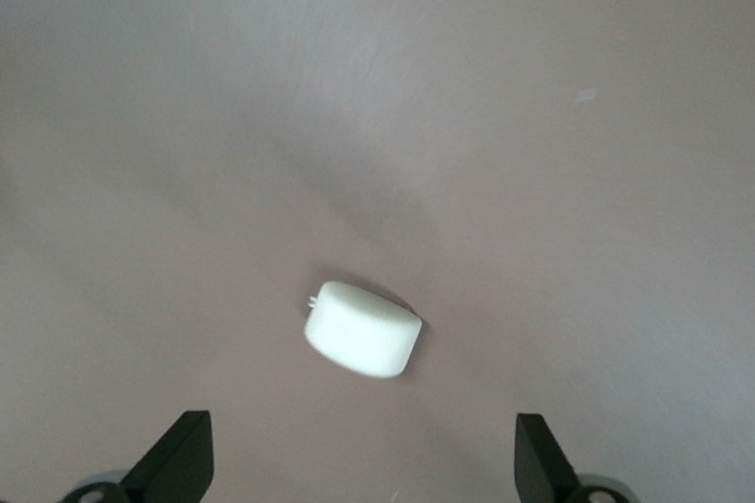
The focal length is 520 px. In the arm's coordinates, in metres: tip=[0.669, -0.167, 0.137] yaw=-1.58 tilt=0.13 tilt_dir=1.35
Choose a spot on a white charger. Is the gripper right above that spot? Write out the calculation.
White charger: at (362, 329)
Where the gripper would land: (403, 350)
Error right in the picture: about -0.020 m
Error up in the picture: about 0.013 m
Picture right, in the arm's axes = (cos(yaw), sin(yaw)) = (cos(-1.58), sin(-1.58)) = (-0.009, -1.000)
Picture up, in the arm's axes = (-sin(yaw), cos(yaw)) = (1.000, -0.009)
Move = error right * picture right + error up * picture up = -0.020 * (-0.009, -1.000) + 0.013 * (1.000, -0.009) = (0.013, 0.020) m
Target = tip + move = (0.669, -0.167) + (0.013, 0.020) = (0.682, -0.147) m
Length of the move = sqrt(0.013^2 + 0.020^2) = 0.024 m
Lined up (within 0.02 m)? 0.024 >= 0.02, so no
